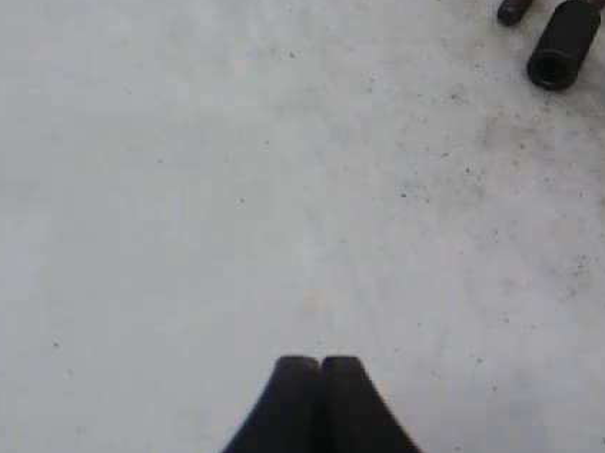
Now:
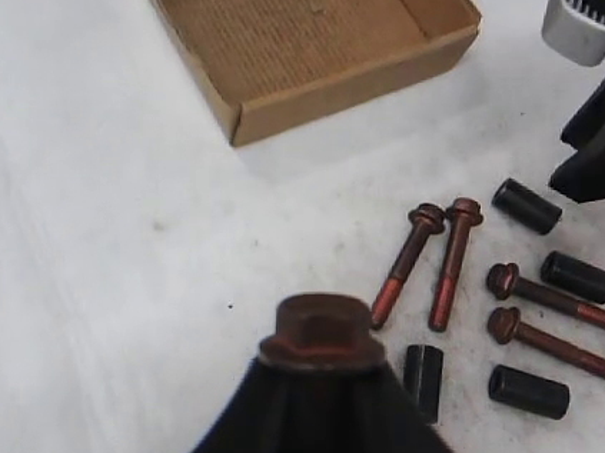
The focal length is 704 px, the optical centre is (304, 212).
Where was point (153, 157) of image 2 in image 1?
out of view
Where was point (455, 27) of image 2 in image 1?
out of view
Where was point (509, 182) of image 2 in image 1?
out of view
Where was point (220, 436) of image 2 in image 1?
on the gripper
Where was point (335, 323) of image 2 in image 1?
moved
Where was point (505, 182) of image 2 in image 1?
out of view
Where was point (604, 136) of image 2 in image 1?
out of view
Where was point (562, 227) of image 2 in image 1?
out of view
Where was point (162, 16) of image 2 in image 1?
out of view
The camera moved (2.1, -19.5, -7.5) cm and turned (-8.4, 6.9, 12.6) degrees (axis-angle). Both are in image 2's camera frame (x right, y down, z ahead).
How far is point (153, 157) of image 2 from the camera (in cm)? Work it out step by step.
In image 1: out of view, so can't triangulate
Estimated depth ≈ 37.2 cm
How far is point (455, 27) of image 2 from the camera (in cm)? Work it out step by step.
In image 1: out of view, so can't triangulate
Estimated depth ≈ 41.9 cm
